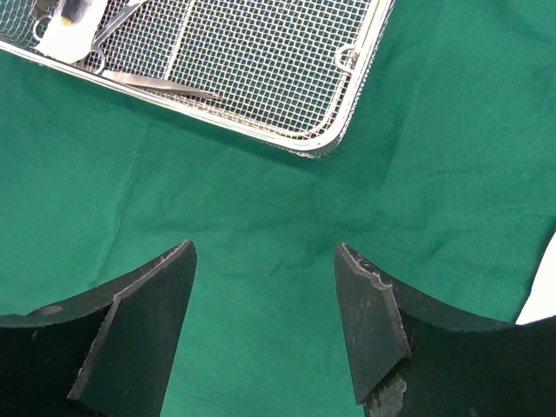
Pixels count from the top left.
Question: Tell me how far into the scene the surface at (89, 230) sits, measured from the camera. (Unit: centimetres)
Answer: 33.1 cm

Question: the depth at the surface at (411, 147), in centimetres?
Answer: 26.0 cm

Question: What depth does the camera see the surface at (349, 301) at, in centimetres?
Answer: 11.8 cm

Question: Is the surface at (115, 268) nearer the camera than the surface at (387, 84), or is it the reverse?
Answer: The surface at (387, 84)

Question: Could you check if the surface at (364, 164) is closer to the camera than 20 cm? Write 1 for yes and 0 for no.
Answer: 0

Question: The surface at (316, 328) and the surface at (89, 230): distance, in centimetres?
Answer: 23.6 cm

